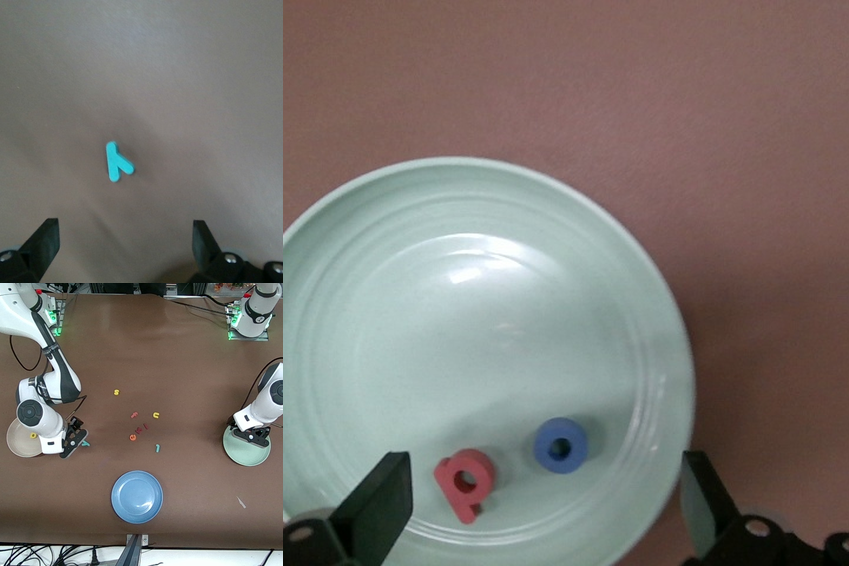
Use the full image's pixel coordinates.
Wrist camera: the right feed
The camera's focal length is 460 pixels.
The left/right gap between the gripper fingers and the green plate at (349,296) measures 9.5 centimetres left.
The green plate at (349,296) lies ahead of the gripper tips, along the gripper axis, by 5.1 centimetres.
